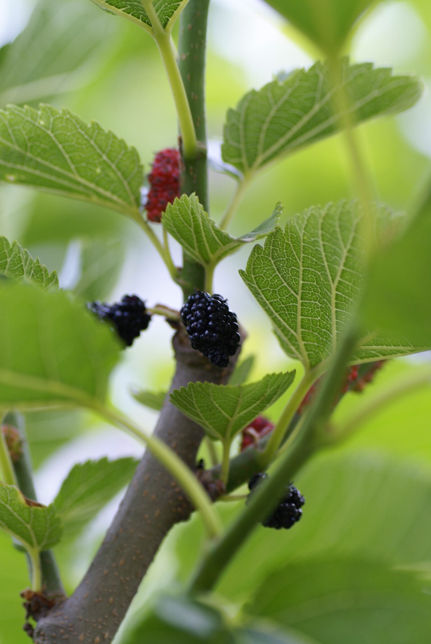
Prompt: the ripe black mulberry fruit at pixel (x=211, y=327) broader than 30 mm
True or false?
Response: false

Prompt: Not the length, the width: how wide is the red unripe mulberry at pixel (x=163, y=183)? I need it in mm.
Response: 10 mm

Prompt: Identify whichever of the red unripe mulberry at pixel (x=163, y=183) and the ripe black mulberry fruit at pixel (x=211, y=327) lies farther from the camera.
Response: the red unripe mulberry

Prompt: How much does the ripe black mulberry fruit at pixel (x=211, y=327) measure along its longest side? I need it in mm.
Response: 21 mm

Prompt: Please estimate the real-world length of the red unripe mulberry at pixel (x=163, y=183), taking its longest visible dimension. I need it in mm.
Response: 24 mm

